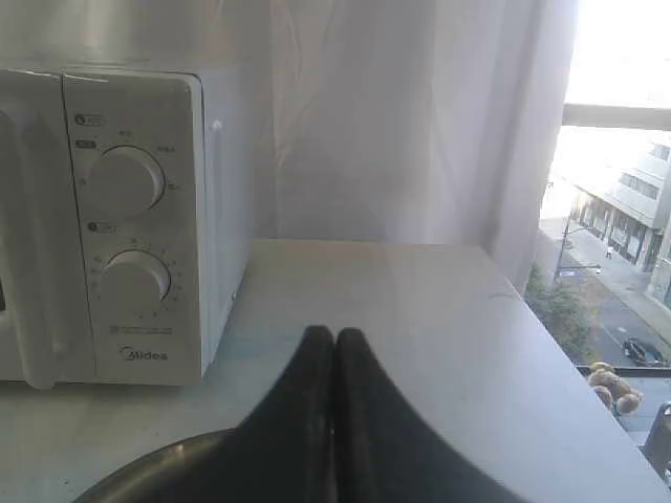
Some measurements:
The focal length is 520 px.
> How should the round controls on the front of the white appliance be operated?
Grip and turn them.
> Estimate how far from the lens the white curtain near (x=397, y=116) is. (Unit: cm) Digits only.
75.0
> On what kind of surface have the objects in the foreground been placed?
They have been placed on a flat, pale tabletop.
> dist the knob panel near (x=131, y=224) to the point at (x=401, y=212)? (Unit: cm) Digits only.
51.3
> Camera-wise, the point at (x=401, y=212) or the point at (x=61, y=357), which is closer?
point at (x=61, y=357)
> So how far away from us is the knob panel near (x=131, y=224) in this picture? (Unit: cm) Digits only.
35.7
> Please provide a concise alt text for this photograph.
A white Midea appliance with two dials stands on a pale table beside a window overlooking a street.
